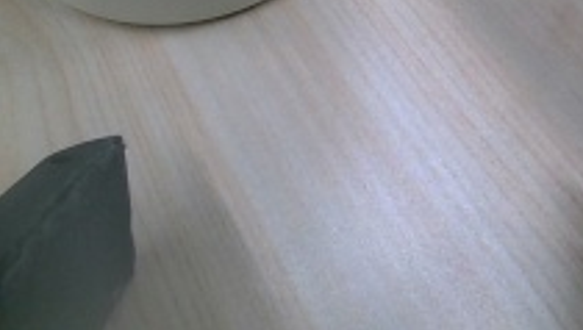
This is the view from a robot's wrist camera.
Input: Estimate the camera's range to the spot at (x=406, y=167).
Output: 11.0cm
Input: How distant is the spot at (x=323, y=270) from the spot at (x=545, y=223)?
Output: 4.0cm
Input: What is the Euclidean distance between the spot at (x=12, y=165) and the spot at (x=142, y=42)?
Output: 3.4cm
Input: Let me know the depth of the spot at (x=70, y=101).
Output: 11.9cm
